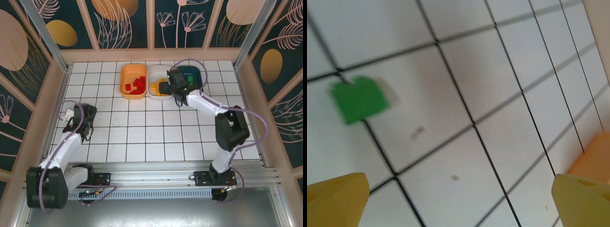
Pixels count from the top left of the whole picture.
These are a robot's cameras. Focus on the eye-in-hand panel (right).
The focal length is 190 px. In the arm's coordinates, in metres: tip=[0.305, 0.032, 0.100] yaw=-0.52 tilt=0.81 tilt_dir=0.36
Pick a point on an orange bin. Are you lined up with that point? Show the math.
Orange bin: pixel (596, 158)
Where the gripper would land if lowered straight down: (403, 163)
Offset right in the image ~ 0.302 m
Offset up in the image ~ -0.009 m (measured parallel to the ground, though from here the point appears above the landing spot)
Image right, in the arm's axes = (cos(yaw), sin(yaw)) = (cos(-0.52), sin(-0.52)) = (0.868, -0.497)
Image up, in the arm's axes = (-sin(yaw), cos(yaw)) = (0.497, 0.868)
Move = offset right * image right + offset up * image up = 0.302 * (0.868, -0.497) + (-0.009) * (0.497, 0.868) = (0.258, -0.158) m
Goal = tip + move = (0.305, 0.032) + (0.258, -0.158) = (0.563, -0.126) m
Length of the move = sqrt(0.258**2 + (-0.158)**2) = 0.303 m
Lined up (within 0.02 m)? 0.303 >= 0.02, so no
